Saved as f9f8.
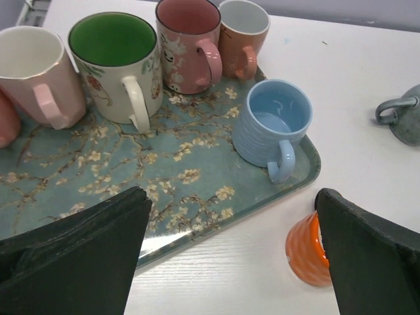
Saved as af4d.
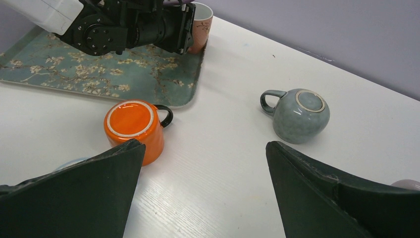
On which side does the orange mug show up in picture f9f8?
Right

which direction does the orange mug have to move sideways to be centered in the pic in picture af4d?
Right

